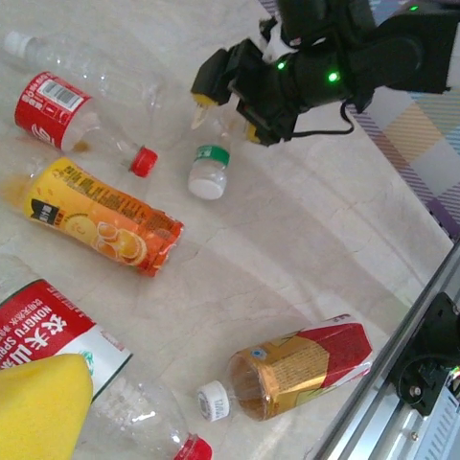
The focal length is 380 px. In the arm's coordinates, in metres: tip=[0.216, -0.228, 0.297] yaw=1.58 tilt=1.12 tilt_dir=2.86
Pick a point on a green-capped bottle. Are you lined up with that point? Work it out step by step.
Green-capped bottle: at (208, 170)
Going straight down, the gripper lands at: (105, 444)
Error right in the picture ≈ 0.039 m
Error up in the picture ≈ 0.257 m
Picture right, in the arm's axes = (cos(yaw), sin(yaw)) = (cos(1.58), sin(1.58)) = (-0.009, 1.000)
Picture up, in the arm's axes = (-sin(yaw), cos(yaw)) = (-1.000, -0.009)
Move = error right * picture right + error up * picture up = 0.039 * (-0.009, 1.000) + 0.257 * (-1.000, -0.009) = (-0.257, 0.037) m
Goal = tip + move = (0.216, -0.228) + (-0.257, 0.037) = (-0.041, -0.191) m
Distance to move = sqrt((-0.257)^2 + 0.037^2) = 0.260 m
Lined up (within 0.02 m)? 0.260 >= 0.02, so no
